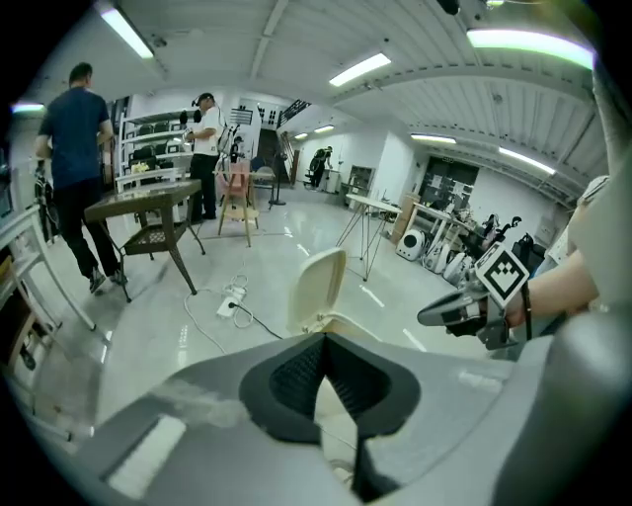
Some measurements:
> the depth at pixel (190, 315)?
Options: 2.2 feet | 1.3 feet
2.2 feet
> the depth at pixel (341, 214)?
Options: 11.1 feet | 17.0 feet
11.1 feet
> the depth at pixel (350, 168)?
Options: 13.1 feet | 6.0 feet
13.1 feet
